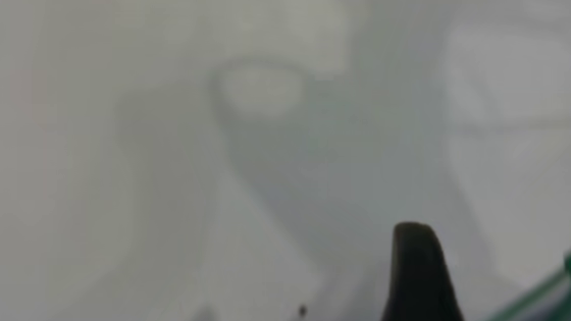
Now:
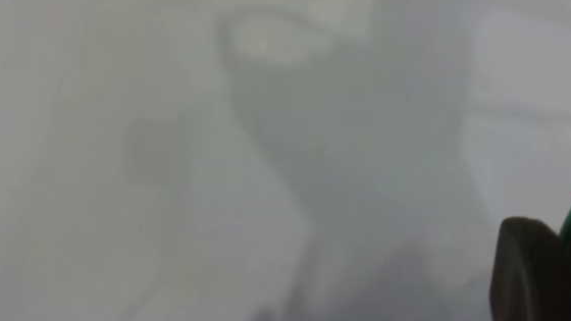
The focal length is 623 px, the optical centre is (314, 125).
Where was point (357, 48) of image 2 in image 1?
[316, 25]
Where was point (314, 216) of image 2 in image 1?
[282, 176]
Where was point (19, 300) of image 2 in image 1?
[22, 257]
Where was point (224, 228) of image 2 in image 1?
[201, 190]
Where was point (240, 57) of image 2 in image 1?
[209, 37]
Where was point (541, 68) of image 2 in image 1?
[485, 37]
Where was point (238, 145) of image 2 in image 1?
[210, 116]
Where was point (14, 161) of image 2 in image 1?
[10, 137]
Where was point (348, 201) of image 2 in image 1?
[312, 162]
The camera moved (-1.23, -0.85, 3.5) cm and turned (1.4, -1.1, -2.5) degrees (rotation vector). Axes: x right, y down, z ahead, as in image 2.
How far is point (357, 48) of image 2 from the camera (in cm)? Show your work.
Match in image 1: (316, 25)
Lens distortion: small
Without the rotation = (316, 25) rotated by (-1.4, 1.1, 2.5) degrees = (332, 41)
Parallax in x = 332 - 357 = -25 px
Pixels from centre = 332 - 314 = 18 px
Depth = (focal length * move right - pixels from centre * move ahead) / parallax = (623 * (-1.23) - 18 * 3.5) / (-25) = (-766.29 - 63) / (-25) = -829.29 / (-25) = 33.2 cm
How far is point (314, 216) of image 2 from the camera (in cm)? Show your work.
Match in image 1: (282, 176)
Lens distortion: small
Without the rotation = (282, 176) rotated by (-1.4, 1.1, 2.5) degrees = (291, 190)
Parallax in y = 190 - 216 = -26 px
Pixels from centre = 190 - 125 = 65 px
Depth = (focal length * move down - pixels from centre * move ahead) / parallax = (623 * (-0.85) - 65 * 3.5) / (-26) = (-529.55 - 227.5) / (-26) = -757.05 / (-26) = 29.1 cm
